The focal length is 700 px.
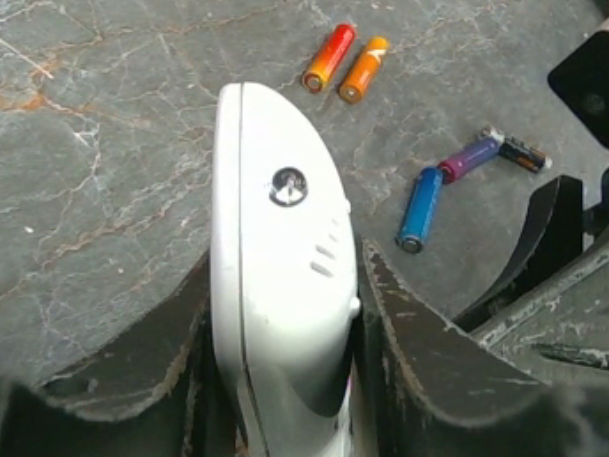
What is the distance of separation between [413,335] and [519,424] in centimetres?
5.3

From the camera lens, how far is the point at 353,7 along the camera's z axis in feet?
1.109

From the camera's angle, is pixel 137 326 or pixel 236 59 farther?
pixel 236 59

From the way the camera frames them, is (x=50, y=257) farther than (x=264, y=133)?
Yes

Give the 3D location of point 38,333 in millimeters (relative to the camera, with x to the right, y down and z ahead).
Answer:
(-73, 29, 193)

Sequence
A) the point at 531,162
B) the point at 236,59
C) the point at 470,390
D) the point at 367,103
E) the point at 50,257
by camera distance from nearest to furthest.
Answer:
the point at 470,390
the point at 50,257
the point at 236,59
the point at 367,103
the point at 531,162

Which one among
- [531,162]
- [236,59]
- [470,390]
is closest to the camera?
[470,390]

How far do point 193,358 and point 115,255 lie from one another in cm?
13.5

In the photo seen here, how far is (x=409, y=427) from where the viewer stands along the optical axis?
6.6 centimetres

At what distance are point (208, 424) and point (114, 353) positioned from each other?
1.5cm

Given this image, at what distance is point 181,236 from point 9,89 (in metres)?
0.072

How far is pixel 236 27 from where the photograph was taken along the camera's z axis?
28.8cm

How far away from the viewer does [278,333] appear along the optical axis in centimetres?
9.1

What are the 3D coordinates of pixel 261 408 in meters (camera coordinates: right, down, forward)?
(-0.006, 0.026, 0.104)

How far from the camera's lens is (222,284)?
9.0 cm

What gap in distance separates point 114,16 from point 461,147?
0.566 feet

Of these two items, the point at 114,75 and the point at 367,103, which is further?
the point at 367,103

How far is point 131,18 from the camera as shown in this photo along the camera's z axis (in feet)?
0.850

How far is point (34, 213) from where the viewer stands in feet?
0.679

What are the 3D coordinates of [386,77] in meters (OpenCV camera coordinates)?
(0.039, -0.073, 0.328)

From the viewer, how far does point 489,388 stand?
0.248ft

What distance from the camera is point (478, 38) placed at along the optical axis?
39.0 centimetres
